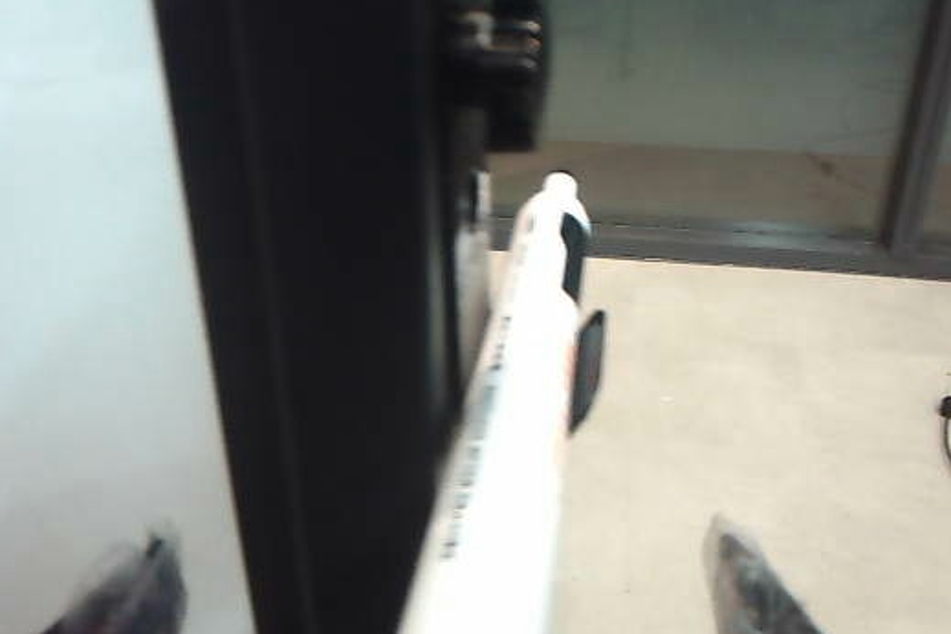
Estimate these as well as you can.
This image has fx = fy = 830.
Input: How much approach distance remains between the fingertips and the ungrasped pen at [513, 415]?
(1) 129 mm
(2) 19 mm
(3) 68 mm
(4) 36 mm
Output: (2)
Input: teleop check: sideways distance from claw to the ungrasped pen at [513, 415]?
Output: 7 mm right
